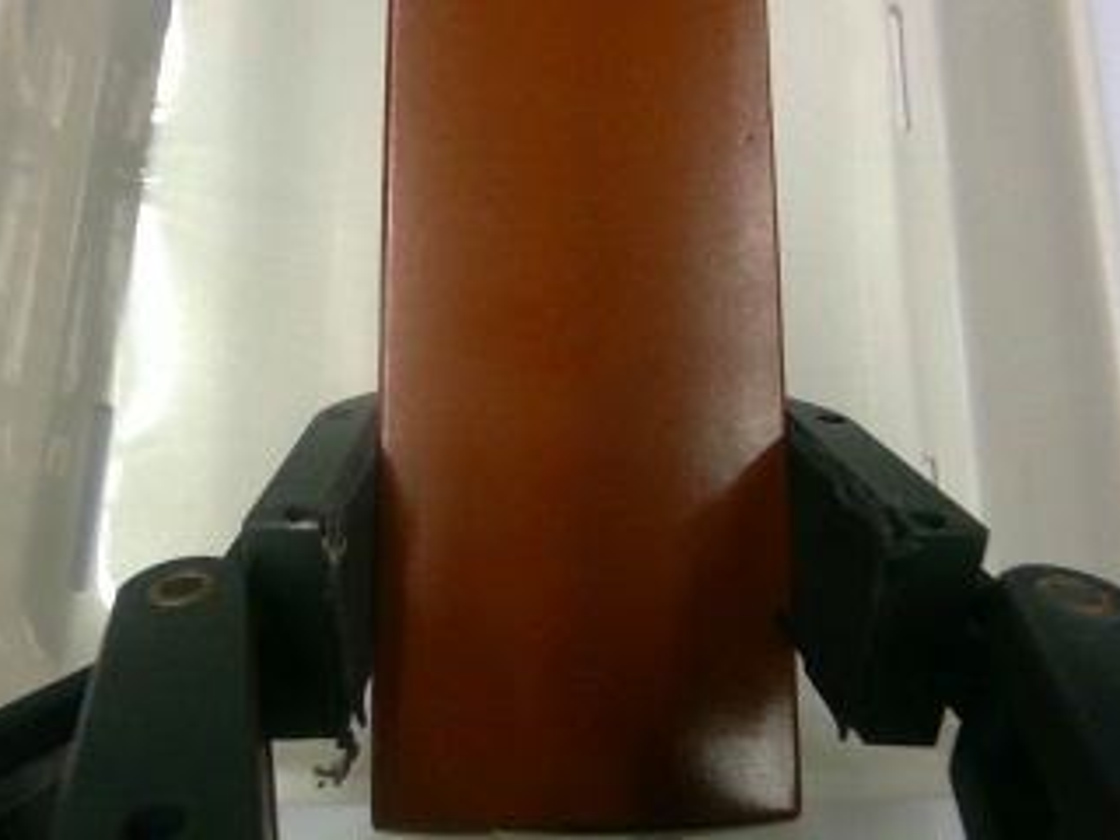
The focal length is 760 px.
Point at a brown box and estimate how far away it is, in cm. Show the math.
Pixel: (586, 691)
Edge pixels: (383, 414), (782, 414)
Size in pixels = 782 - 383 = 399 px
True size ~ 4.1 cm
Depth = focal length * true size / size in pixels = 760 * 4.1 / 399 = 7.8 cm
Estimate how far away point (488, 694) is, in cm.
7.4
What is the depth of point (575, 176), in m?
0.080
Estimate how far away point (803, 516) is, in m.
0.076
